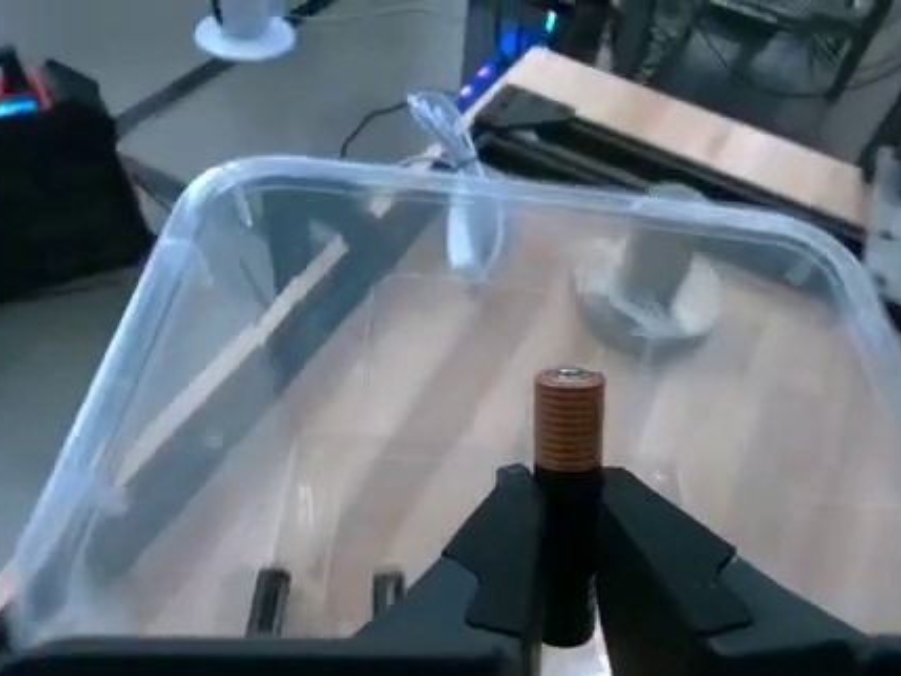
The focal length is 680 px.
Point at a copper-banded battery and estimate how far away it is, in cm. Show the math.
Position in the image: (572, 387)
Edge pixels: (569, 368), (569, 471)
Size in pixels = 471 - 368 = 103 px
True size ≈ 1.5 cm
Depth = focal length * true size / size in pixels = 680 * 1.5 / 103 = 9.9 cm
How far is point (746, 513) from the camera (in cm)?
36.3
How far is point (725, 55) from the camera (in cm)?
219.3
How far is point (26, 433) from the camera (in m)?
1.30
